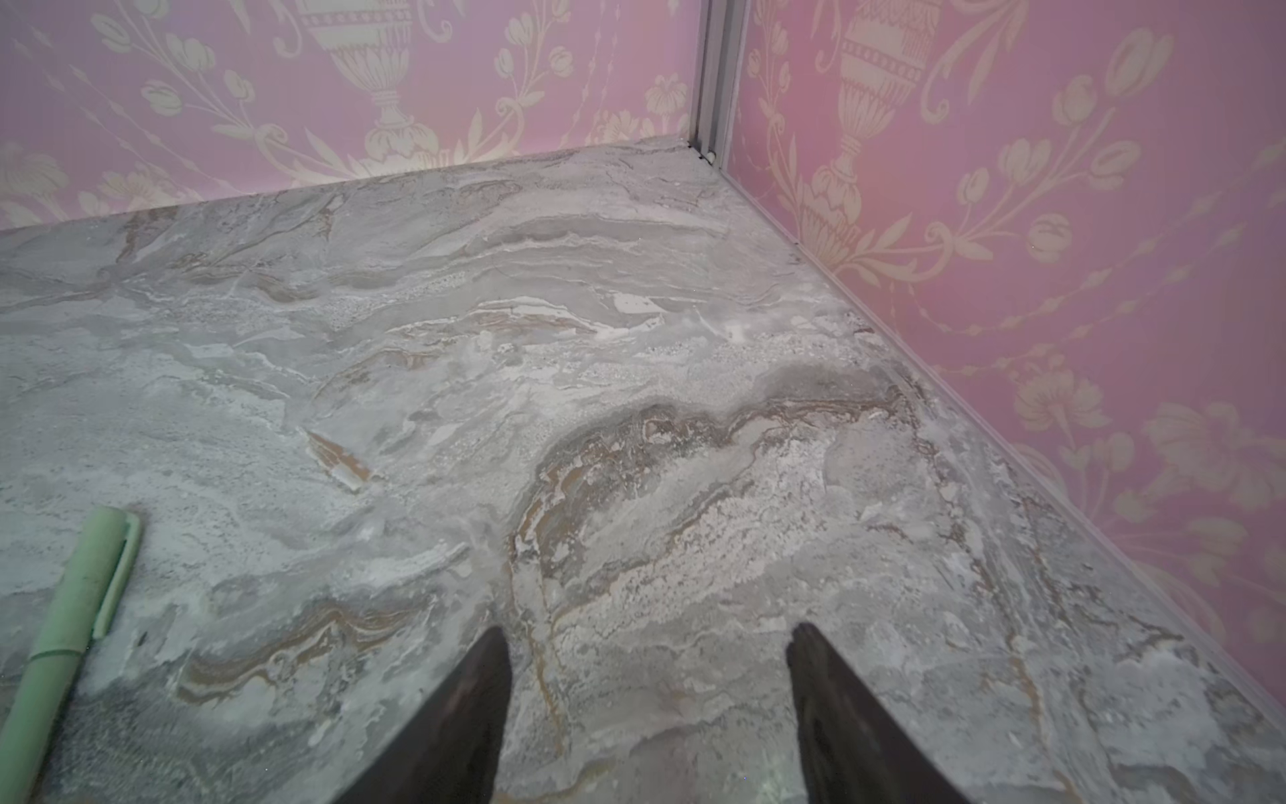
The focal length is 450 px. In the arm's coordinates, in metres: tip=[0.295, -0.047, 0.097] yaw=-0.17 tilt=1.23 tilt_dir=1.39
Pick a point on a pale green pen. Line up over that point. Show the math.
Pale green pen: pixel (109, 543)
Going straight down, the gripper lands at: (642, 733)
Error right in the picture: about -0.219 m
Error up in the picture: about 0.057 m
Picture right, in the arm's axes = (cos(yaw), sin(yaw)) = (cos(-0.17), sin(-0.17)) = (0.986, -0.169)
Picture up, in the arm's axes = (-sin(yaw), cos(yaw)) = (0.169, 0.986)
Move = error right * picture right + error up * picture up = -0.219 * (0.986, -0.169) + 0.057 * (0.169, 0.986) = (-0.206, 0.093) m
Goal = tip + move = (0.295, -0.047) + (-0.206, 0.093) = (0.089, 0.046) m
Length of the move = sqrt((-0.206)^2 + 0.093^2) = 0.226 m
Lined up to begin with (within 0.02 m)? 0.226 >= 0.02, so no
